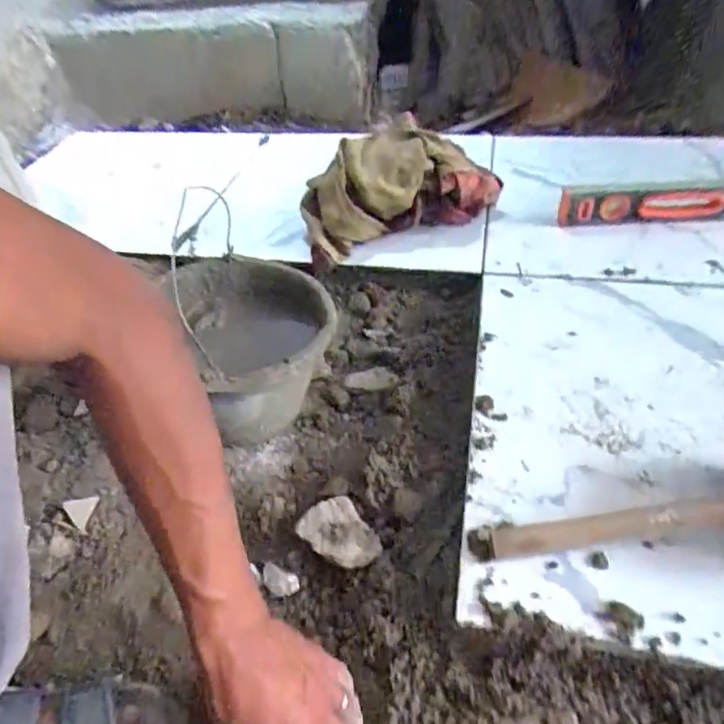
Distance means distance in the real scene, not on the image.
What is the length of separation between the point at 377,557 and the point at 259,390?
0.208 m

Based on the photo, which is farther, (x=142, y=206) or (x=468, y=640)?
(x=142, y=206)

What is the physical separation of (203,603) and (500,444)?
0.355 m

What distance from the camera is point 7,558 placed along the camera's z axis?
1.112 feet

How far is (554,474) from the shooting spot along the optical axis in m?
0.545

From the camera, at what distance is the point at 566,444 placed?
1.874 feet

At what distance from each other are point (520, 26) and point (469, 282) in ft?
2.686

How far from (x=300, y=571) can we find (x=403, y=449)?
6.75 inches

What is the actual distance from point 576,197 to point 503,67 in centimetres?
71.4

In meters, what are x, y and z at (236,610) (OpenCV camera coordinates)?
(-0.081, 0.160, 0.350)

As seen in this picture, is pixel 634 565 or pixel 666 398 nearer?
pixel 634 565

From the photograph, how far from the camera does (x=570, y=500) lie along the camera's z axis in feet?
1.725

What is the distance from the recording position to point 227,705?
0.342 meters

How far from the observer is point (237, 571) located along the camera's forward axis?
0.350 meters

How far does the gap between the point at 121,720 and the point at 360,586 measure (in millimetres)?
225

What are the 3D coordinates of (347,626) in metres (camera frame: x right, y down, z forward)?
(-0.013, 0.244, 0.500)

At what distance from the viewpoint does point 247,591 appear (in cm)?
35.8

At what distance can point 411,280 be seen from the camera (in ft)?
2.757

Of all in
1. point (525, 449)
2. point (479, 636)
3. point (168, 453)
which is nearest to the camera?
point (168, 453)

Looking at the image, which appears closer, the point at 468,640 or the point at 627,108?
the point at 468,640

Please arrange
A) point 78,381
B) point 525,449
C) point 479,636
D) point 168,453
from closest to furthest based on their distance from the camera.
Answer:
point 78,381 → point 168,453 → point 479,636 → point 525,449

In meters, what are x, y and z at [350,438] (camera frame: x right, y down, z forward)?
(-0.014, 0.094, 0.665)

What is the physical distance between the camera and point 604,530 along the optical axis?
0.483 metres
